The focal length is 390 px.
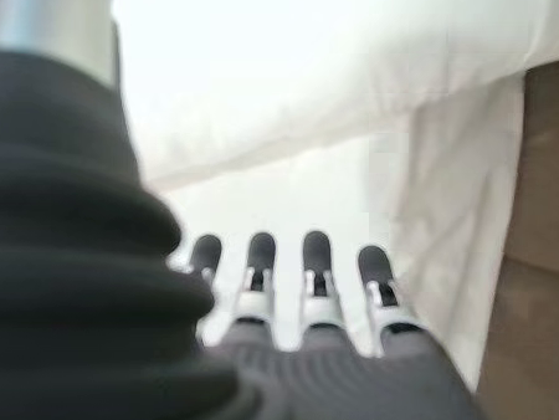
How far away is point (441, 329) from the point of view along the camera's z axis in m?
0.382

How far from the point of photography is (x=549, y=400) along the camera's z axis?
381mm

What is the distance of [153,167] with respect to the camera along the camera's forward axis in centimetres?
49.7

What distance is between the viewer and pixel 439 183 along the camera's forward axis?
14.45 inches

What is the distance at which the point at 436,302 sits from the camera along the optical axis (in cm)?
37.7

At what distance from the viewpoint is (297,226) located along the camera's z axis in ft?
1.334

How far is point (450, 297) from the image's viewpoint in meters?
0.382

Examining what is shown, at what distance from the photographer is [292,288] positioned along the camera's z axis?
40.5 cm
